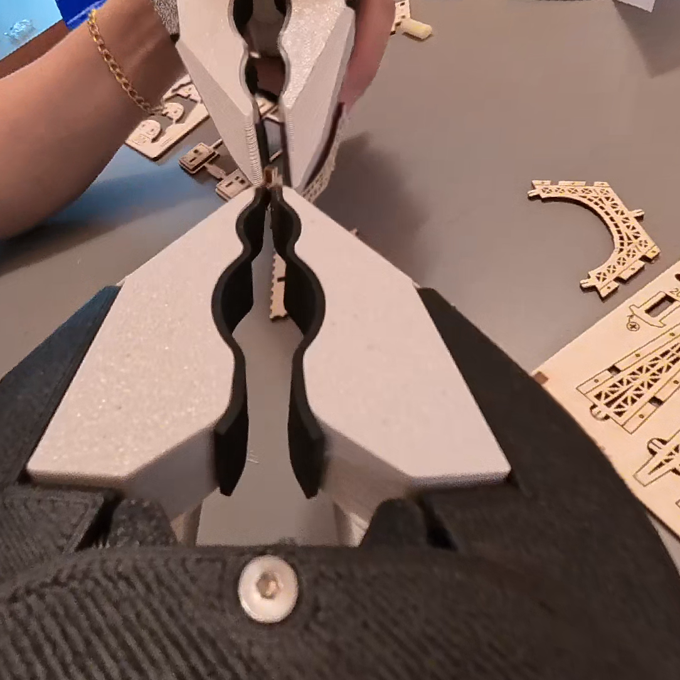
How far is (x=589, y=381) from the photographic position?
0.193 meters

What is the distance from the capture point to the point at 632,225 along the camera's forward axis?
8.54 inches

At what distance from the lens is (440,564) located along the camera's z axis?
0.194ft

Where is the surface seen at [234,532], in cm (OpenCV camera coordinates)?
(-4.2, 6.8, 20.2)

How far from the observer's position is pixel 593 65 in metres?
0.275

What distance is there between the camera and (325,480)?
0.261 ft

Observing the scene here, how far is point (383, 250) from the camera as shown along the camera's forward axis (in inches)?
9.87

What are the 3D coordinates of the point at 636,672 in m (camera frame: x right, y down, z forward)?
(0.025, 0.028, 0.056)

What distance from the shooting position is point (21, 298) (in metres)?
0.319

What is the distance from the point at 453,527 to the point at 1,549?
0.168ft

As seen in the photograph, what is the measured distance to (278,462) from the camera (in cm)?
21.1

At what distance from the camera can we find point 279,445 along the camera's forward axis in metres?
0.214

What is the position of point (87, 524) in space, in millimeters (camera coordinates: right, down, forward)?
(-30, 21, 61)
